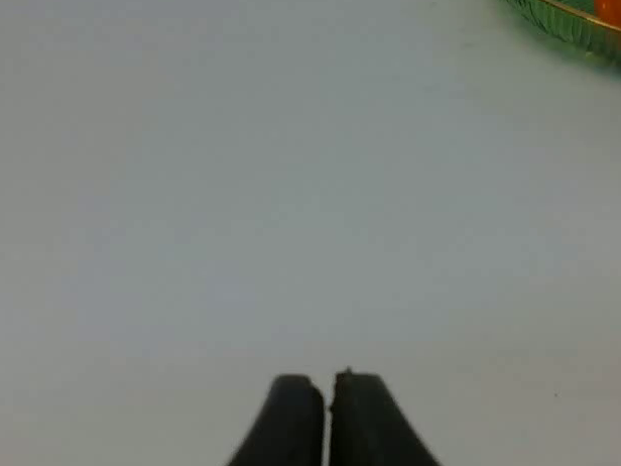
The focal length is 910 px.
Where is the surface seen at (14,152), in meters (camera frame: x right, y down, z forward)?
(-0.131, -0.036, 0.403)

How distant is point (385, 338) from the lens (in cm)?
30.1

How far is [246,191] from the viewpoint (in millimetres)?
369

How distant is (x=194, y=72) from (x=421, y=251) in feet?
0.56

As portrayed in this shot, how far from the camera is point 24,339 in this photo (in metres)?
0.32

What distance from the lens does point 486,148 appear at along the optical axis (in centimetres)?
37.4

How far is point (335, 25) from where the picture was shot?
0.47 m

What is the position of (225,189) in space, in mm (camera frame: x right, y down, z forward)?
(-35, -18, 371)

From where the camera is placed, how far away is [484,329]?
11.82 inches

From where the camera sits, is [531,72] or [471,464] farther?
[531,72]

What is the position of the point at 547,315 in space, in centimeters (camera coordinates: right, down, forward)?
(7.8, 2.7, 30.2)

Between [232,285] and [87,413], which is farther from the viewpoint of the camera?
[232,285]

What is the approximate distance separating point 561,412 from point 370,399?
7.10 inches

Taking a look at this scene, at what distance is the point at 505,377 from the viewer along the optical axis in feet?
0.93

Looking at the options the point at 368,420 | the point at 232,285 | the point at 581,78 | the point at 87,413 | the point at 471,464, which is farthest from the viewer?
the point at 581,78

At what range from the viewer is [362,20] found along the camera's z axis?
468 mm

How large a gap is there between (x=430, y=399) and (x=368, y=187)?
4.30 inches

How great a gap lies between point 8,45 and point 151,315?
9.08 inches

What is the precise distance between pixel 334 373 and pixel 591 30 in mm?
188

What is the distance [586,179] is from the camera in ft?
1.16

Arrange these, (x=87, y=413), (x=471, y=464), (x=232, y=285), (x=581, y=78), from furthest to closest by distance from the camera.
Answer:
(x=581, y=78) > (x=232, y=285) > (x=87, y=413) > (x=471, y=464)

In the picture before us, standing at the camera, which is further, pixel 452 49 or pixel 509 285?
pixel 452 49

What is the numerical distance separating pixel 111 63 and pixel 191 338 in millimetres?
200
